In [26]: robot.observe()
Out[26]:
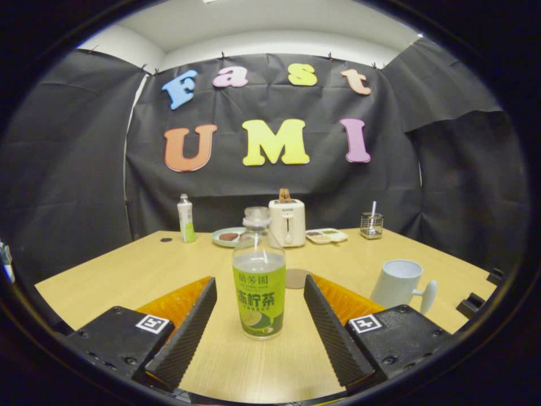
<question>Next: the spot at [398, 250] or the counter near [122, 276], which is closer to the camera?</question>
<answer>The counter near [122, 276]</answer>
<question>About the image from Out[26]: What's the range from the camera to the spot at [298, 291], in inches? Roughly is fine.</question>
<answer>12 inches</answer>
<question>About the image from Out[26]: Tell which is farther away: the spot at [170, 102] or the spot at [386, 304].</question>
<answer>The spot at [170, 102]</answer>
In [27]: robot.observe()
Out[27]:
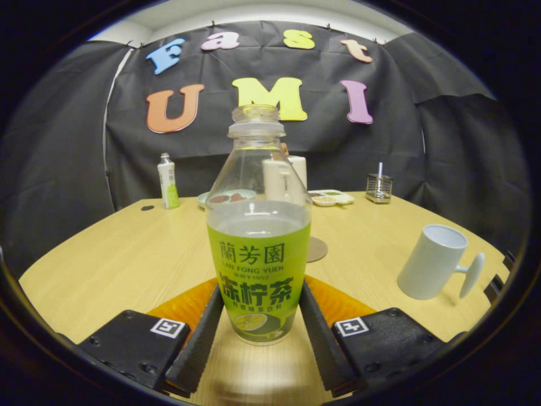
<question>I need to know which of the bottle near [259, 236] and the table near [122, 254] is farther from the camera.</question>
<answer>The table</answer>
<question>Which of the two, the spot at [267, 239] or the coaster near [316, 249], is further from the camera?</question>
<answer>The coaster near [316, 249]</answer>
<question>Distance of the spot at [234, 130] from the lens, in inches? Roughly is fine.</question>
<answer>4 inches</answer>
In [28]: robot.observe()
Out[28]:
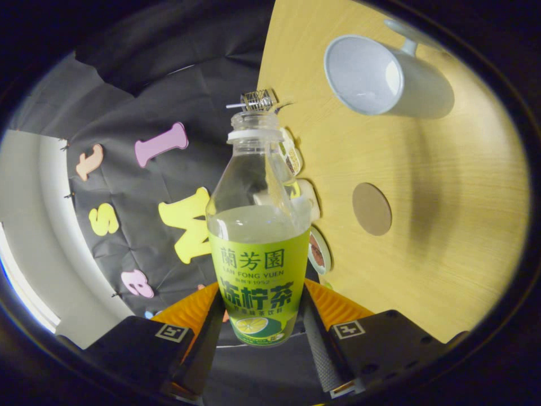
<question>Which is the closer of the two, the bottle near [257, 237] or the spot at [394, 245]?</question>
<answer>The bottle near [257, 237]</answer>
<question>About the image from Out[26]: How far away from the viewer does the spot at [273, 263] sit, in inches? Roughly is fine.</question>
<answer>7 inches</answer>
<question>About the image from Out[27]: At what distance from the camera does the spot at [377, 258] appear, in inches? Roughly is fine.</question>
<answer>10 inches</answer>
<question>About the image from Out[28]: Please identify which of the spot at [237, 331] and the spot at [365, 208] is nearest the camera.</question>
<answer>The spot at [237, 331]</answer>
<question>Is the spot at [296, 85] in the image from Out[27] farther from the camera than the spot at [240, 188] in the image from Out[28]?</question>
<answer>Yes</answer>
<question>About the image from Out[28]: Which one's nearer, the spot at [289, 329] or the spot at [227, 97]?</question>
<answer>The spot at [289, 329]</answer>
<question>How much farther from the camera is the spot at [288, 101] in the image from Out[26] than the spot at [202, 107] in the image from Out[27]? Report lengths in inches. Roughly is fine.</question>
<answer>7 inches</answer>
